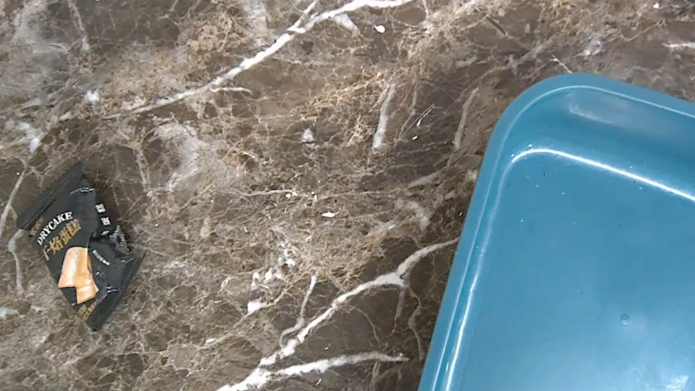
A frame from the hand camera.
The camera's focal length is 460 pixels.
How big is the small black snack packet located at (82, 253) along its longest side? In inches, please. 3.1 inches
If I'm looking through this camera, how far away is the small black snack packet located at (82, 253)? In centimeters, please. 26.4 centimeters
